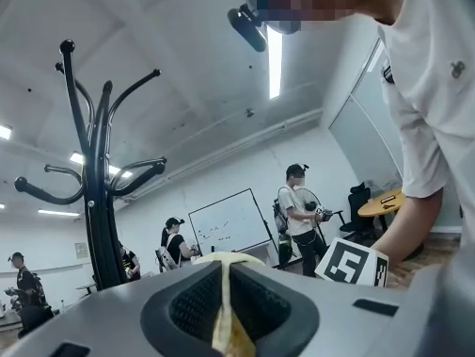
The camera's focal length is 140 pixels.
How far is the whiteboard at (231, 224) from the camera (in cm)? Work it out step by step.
Actual size ≈ 116.6 cm
Endpoints: (196, 238), (259, 214)
Size in pixels = √((259 − 196)² + (238 − 214)²) = 67 px
Distance from the camera = focal length × actual size / size in pixels = 140 × 116.6 / 67 = 243.6 cm
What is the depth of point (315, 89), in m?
2.306
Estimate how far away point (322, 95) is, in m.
2.251
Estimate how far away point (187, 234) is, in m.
3.314
